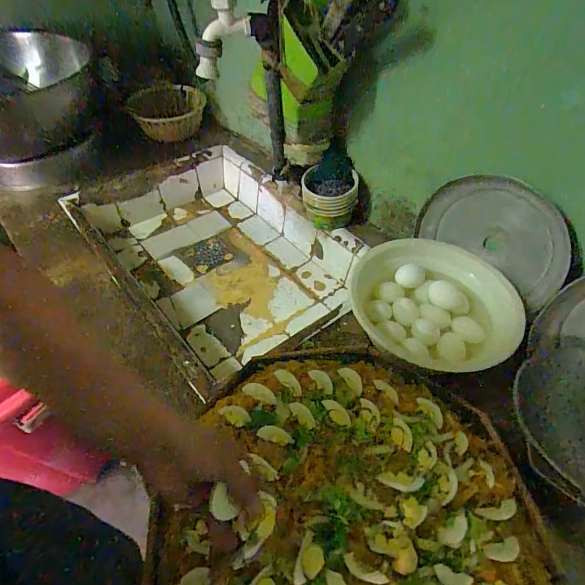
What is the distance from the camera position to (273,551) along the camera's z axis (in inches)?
14.65

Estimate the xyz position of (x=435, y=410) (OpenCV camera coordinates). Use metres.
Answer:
(0.183, 0.151, 0.486)

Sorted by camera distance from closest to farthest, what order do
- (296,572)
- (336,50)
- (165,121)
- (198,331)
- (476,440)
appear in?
(296,572) → (476,440) → (336,50) → (198,331) → (165,121)

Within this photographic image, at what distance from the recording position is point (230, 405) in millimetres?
471

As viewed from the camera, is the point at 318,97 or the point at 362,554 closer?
the point at 362,554

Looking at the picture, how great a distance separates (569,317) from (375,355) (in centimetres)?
27.4

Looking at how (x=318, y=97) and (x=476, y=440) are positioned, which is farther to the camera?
(x=318, y=97)

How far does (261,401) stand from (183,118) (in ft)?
2.430

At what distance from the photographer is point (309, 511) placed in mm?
403

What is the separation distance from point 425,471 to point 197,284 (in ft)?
1.903

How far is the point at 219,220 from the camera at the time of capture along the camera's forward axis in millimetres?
970

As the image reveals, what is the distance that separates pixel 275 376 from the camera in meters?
0.502

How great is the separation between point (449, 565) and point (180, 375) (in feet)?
1.324

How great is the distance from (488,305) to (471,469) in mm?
280

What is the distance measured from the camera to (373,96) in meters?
0.587

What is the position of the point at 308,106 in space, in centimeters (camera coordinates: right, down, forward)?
(2.6, -30.9, 63.1)

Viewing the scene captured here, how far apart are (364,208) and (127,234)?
1.835 ft

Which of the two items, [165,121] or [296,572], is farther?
[165,121]

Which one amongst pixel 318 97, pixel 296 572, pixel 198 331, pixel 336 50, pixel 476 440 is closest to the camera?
pixel 296 572

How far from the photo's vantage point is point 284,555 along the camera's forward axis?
371 mm

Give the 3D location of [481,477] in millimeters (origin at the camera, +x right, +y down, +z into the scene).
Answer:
(214, 211, 432)

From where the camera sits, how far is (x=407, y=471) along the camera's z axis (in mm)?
433

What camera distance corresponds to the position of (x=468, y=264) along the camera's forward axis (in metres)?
0.645
